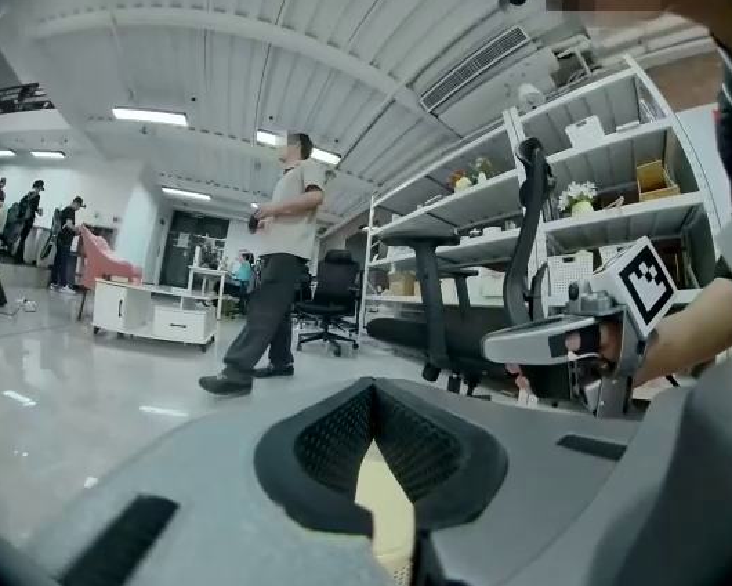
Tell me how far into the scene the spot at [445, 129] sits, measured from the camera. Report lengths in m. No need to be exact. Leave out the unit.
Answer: 2.0
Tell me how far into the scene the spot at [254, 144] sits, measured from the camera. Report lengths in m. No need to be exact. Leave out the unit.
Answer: 2.7
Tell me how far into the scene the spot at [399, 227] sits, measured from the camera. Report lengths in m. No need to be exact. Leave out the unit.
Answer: 2.3
